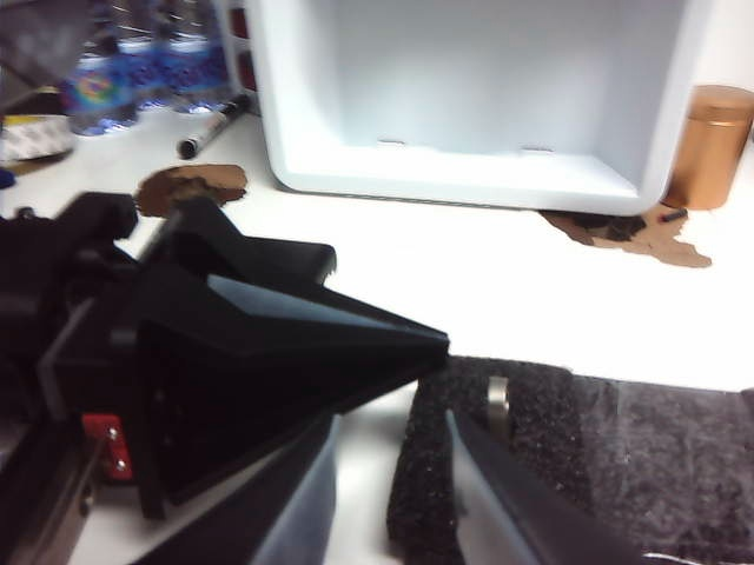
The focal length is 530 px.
<question>the box @ (540, 105) less than 21 inches from the end effector fingertips
Write 1 for yes and 0 for no.</question>
<answer>1</answer>
